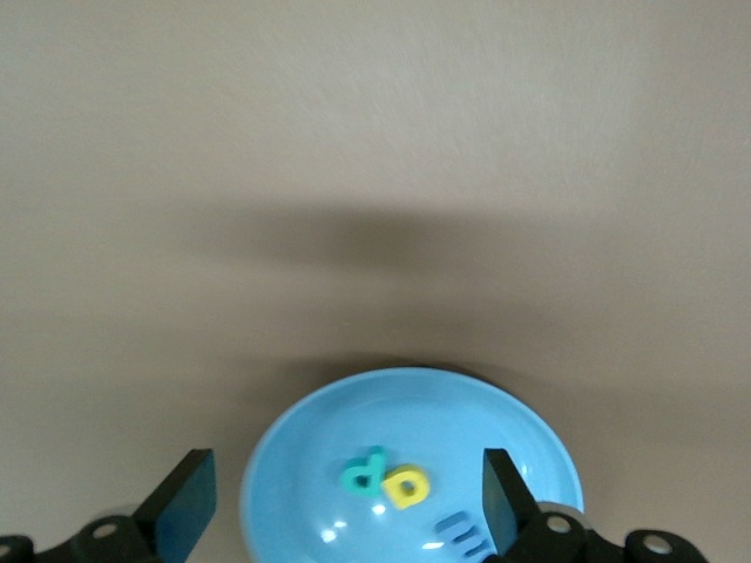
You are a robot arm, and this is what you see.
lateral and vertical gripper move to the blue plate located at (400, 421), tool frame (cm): 2 right; 3 down
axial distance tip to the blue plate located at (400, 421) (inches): 4
